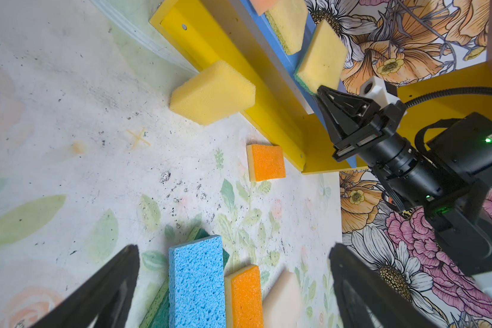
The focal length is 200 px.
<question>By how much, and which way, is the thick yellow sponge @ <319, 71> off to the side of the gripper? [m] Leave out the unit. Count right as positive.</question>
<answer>0.133</answer>
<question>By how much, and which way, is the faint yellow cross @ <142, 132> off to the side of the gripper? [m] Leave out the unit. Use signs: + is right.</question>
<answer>-0.118</answer>
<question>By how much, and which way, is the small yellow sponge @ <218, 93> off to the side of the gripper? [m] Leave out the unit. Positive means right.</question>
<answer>-0.019</answer>
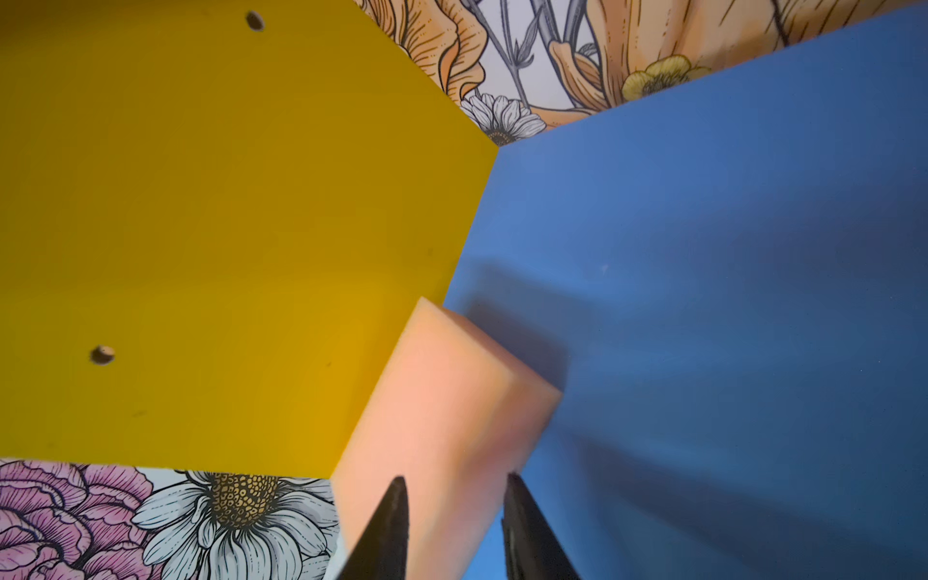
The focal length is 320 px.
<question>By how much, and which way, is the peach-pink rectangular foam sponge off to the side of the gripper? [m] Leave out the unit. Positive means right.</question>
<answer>0.003</answer>
